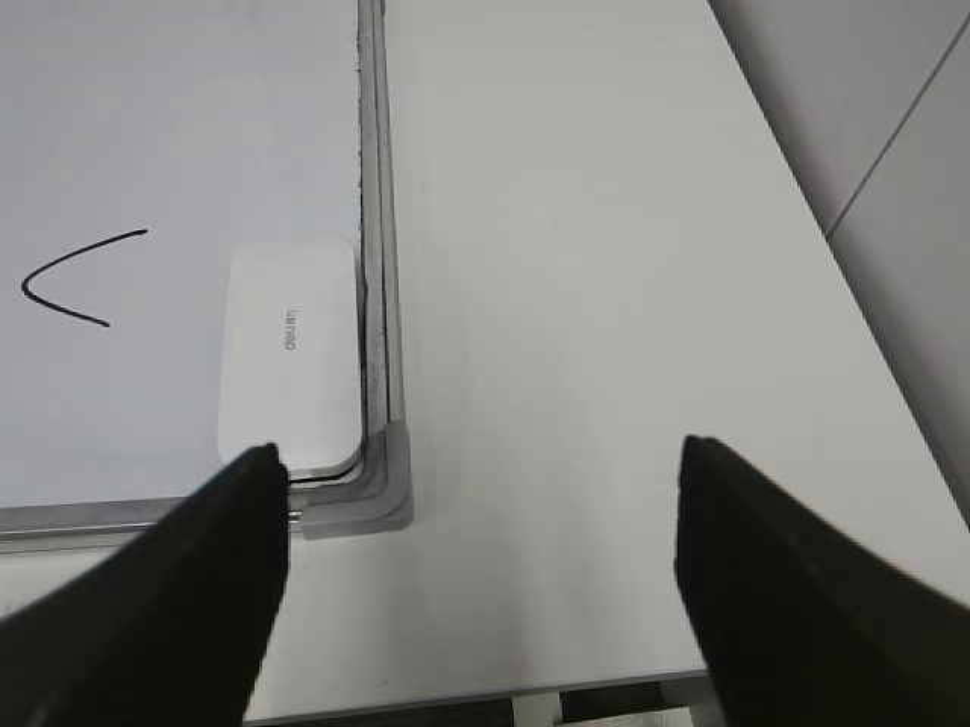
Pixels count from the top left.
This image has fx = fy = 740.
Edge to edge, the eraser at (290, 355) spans 6.0 centimeters.
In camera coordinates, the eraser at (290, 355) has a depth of 33.4 centimeters.
